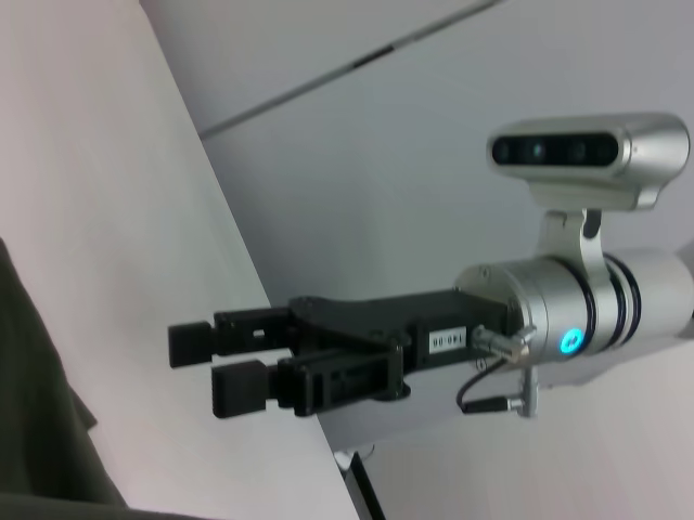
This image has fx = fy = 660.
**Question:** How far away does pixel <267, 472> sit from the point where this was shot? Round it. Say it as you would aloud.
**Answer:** fifty centimetres

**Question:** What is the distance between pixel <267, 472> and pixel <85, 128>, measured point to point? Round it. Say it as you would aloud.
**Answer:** twenty-eight centimetres

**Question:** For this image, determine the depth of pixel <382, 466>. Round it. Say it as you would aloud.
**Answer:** two hundred forty-six centimetres

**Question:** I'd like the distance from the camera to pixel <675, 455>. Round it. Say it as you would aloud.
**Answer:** two hundred twenty-one centimetres

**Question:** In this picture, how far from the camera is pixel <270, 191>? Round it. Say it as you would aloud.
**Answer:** sixty-five centimetres

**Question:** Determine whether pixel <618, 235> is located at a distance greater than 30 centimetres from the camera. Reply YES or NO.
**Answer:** YES

